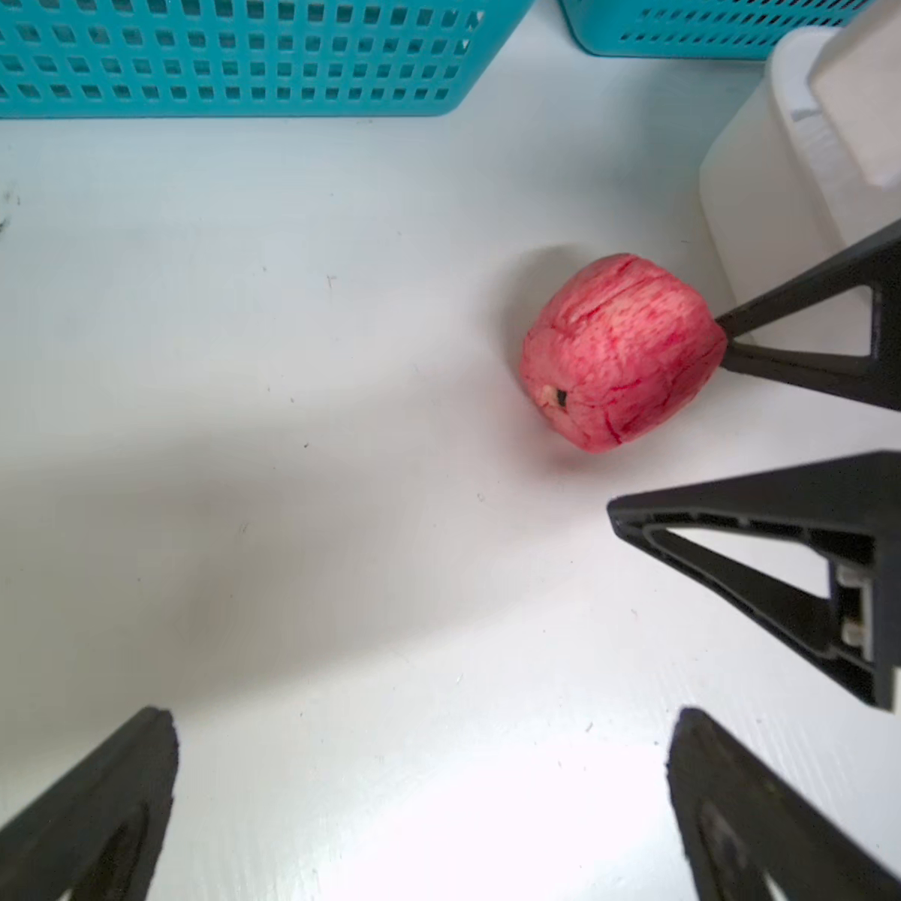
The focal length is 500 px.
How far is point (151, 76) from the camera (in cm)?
19.5
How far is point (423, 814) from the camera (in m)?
0.180
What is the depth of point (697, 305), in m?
0.187
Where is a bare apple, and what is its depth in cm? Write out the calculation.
Location: (622, 351)
Edges: (556, 292), (676, 412)
Span in the image = √((676 - 556)² + (412 - 292)²) = 170 px
Physical span ≈ 6.3 cm
Distance = focal length · physical span / span in the image = 500 · 6.3 / 170 = 18.5 cm
